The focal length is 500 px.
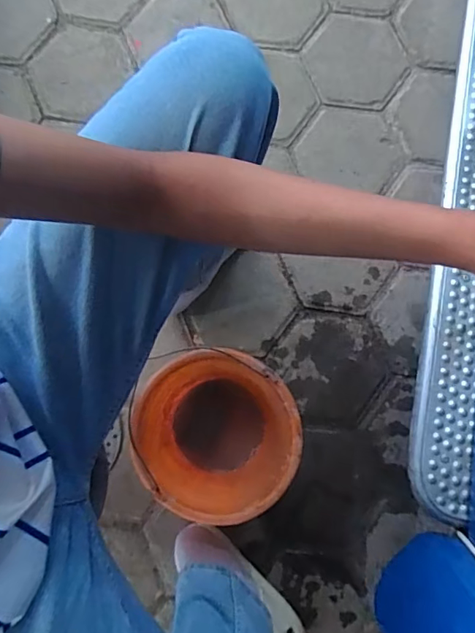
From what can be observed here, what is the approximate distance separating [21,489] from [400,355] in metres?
0.659

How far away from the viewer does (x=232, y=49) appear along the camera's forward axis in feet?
1.343

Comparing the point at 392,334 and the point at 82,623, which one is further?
the point at 392,334

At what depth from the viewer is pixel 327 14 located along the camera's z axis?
965 millimetres

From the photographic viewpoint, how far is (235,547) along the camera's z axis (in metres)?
0.843

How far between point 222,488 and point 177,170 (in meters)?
0.570

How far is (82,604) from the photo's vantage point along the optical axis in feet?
1.522

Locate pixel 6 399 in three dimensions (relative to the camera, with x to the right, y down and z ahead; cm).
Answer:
(-20.5, 7.3, 45.2)

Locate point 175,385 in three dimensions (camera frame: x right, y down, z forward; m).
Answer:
(-0.096, 0.106, 0.788)

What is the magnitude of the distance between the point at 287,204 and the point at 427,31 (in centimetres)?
85.5

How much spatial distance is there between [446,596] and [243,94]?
553 mm

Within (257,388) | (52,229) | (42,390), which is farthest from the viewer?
(257,388)

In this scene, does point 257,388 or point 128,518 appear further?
point 128,518

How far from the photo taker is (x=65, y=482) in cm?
49.0

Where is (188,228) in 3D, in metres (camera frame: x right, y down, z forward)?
(-0.037, -0.070, 0.384)

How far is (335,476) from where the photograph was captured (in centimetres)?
87.7

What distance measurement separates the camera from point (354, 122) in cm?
94.3

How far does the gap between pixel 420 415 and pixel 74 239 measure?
47.0 cm

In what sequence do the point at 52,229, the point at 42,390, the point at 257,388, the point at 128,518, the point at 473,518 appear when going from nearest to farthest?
the point at 52,229 → the point at 42,390 → the point at 473,518 → the point at 257,388 → the point at 128,518

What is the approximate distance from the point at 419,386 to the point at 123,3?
36.85 inches

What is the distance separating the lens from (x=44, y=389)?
0.474m

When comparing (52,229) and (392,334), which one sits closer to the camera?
(52,229)

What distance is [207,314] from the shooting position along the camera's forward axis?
89.1 centimetres
